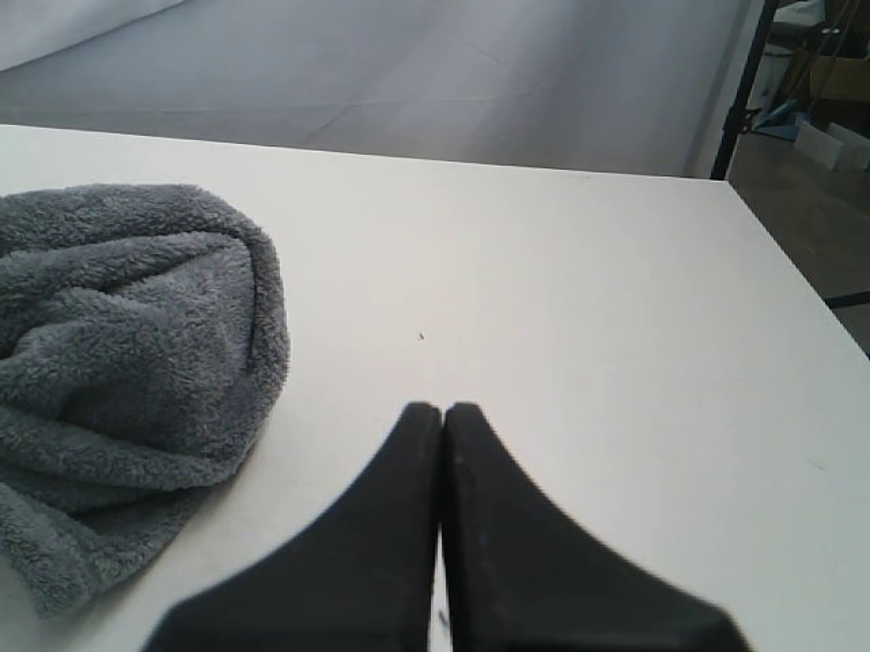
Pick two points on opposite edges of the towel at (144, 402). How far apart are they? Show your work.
Real size ≈ 15.8 cm
Edges: (144, 185), (144, 567)
Size in the image = 567 - 185 = 382 px
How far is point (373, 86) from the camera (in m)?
0.904
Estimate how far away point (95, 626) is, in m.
0.259
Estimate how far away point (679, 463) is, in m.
0.354
